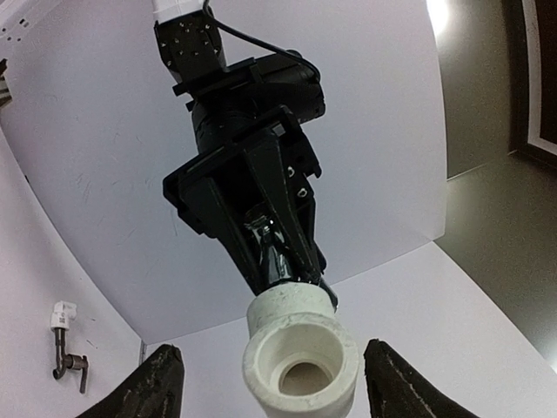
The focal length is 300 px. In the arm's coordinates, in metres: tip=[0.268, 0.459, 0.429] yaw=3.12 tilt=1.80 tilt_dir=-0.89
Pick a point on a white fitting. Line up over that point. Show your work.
White fitting: pixel (300, 357)
Going straight down, the gripper lands at: (278, 359)
Gap right in the image: about 0.000 m
Gap up in the image: about -0.004 m
Image right, in the arm's axes = (cos(yaw), sin(yaw)) = (cos(3.12), sin(3.12)) = (-1.000, 0.022)
Image up, in the arm's axes = (-sin(yaw), cos(yaw)) = (-0.022, -1.000)
Move = gap right * image right + gap up * image up = 0.000 * (-1.000, 0.022) + (-0.004) * (-0.022, -1.000) = (0.000, 0.004) m
Target = tip + move = (0.268, 0.459) + (0.000, 0.004) = (0.268, 0.463) m
Distance to move = sqrt(0.000^2 + 0.004^2) = 0.004 m
Already lined up (within 0.02 m)? 0.004 < 0.02, so yes
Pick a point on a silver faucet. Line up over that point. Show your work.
Silver faucet: pixel (277, 252)
Going straight down, the gripper lands at: (278, 359)
Gap right in the image: about -0.041 m
Gap up in the image: about 0.043 m
Image right, in the arm's axes = (cos(yaw), sin(yaw)) = (cos(3.12), sin(3.12)) = (-1.000, 0.022)
Image up, in the arm's axes = (-sin(yaw), cos(yaw)) = (-0.022, -1.000)
Move = gap right * image right + gap up * image up = -0.041 * (-1.000, 0.022) + 0.043 * (-0.022, -1.000) = (0.040, -0.044) m
Target = tip + move = (0.268, 0.459) + (0.040, -0.044) = (0.308, 0.415) m
Distance to move = sqrt(0.040^2 + (-0.044)^2) = 0.059 m
Already lined up (within 0.02 m)? 0.059 >= 0.02, so no
